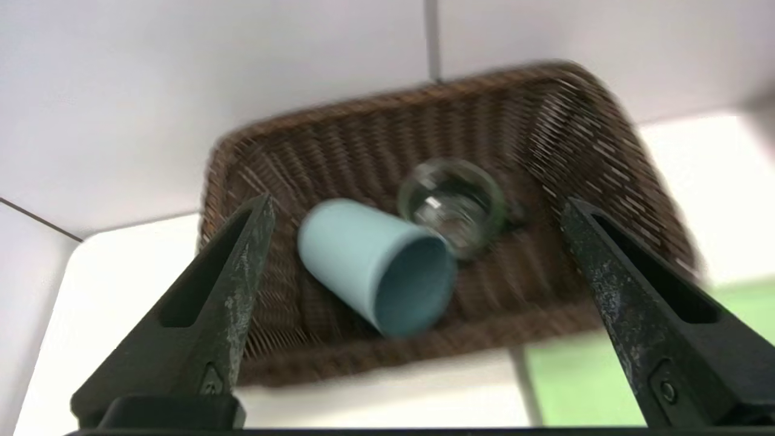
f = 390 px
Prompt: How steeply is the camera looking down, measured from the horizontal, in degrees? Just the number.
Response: 59

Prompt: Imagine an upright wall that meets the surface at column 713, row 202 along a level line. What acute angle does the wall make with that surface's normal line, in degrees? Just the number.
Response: 0

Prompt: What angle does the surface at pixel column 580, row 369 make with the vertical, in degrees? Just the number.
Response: 89

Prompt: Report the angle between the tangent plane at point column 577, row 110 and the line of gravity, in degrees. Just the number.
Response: 16

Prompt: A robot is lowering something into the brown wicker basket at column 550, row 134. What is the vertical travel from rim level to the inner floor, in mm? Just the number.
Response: 100

